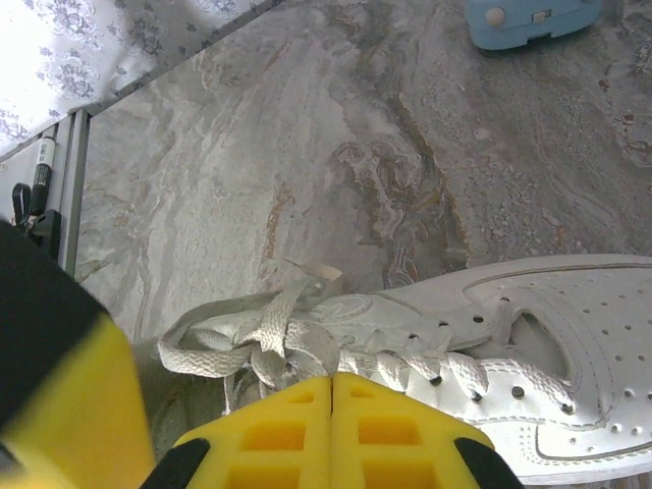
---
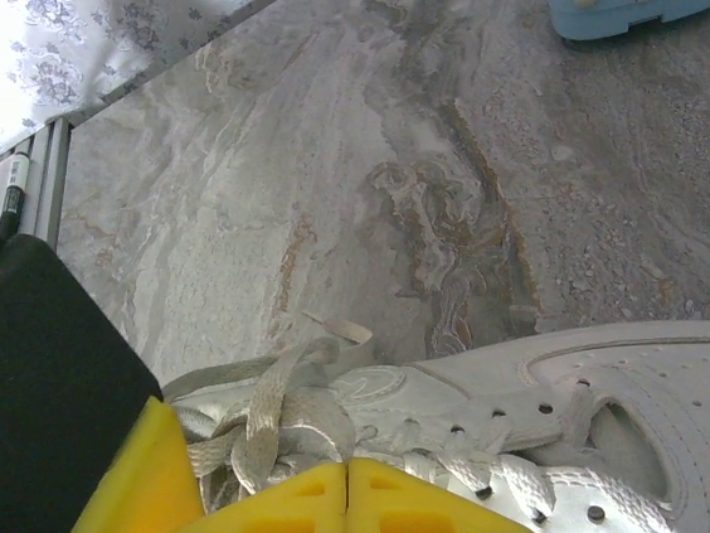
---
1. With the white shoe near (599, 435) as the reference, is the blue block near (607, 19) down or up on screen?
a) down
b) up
b
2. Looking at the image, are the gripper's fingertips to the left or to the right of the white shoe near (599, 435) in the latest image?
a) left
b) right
a
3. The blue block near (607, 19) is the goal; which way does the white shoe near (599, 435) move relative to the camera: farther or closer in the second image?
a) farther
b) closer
a
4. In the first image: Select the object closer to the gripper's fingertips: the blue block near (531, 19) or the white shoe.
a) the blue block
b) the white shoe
b
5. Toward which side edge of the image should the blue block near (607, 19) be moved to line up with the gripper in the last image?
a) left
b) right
a
